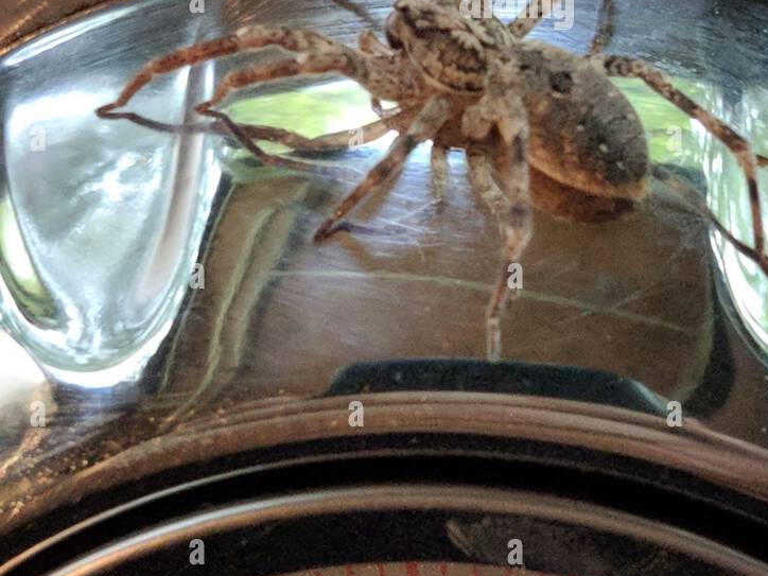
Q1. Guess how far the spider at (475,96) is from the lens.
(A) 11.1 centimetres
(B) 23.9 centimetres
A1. A

